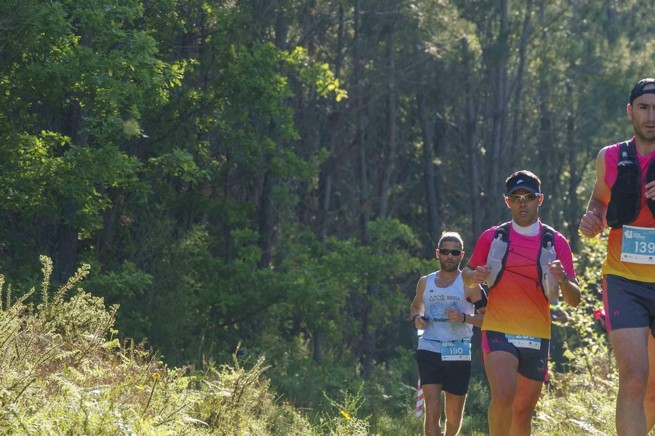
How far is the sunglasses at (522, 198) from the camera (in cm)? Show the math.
Opposite edges: (507, 201), (539, 194)
True span ≈ 16.8 cm
Apparent span = √((539 - 507)² + (201 - 194)²) = 33 px
Focal length ≈ 4270 px
Depth = focal length × true span / apparent span = 4270 × 16.8 / 33 = 2173.8 cm
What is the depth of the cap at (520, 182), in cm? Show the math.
Opposite edges: (505, 183), (540, 183)
True span ≈ 18.4 cm
Apparent span = 540 - 505 = 35 px
Depth = focal length × true span / apparent span = 4270 × 18.4 / 35 = 2244.8 cm
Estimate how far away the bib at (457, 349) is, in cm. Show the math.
Opposite edges: (440, 349), (470, 349)
True span ≈ 20.0 cm
Apparent span = 470 - 440 = 30 px
Depth = focal length × true span / apparent span = 4270 × 20.0 / 30 = 2846.7 cm
